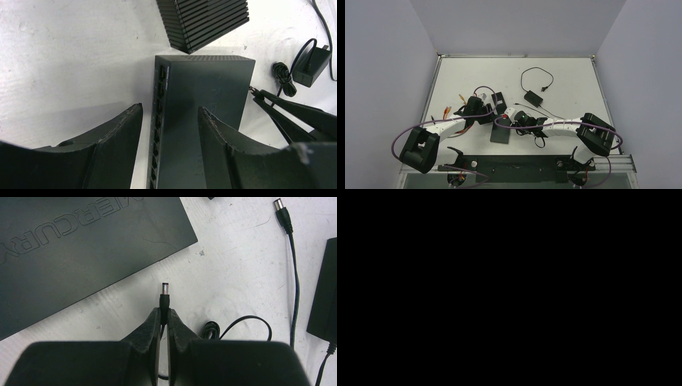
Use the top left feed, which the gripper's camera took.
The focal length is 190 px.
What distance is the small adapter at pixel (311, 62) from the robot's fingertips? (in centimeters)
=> About 23.5cm.
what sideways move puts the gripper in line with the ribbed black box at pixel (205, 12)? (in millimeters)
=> About 26mm right, I think.
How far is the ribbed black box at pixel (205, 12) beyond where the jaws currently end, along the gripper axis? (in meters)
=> Looks like 0.045m.
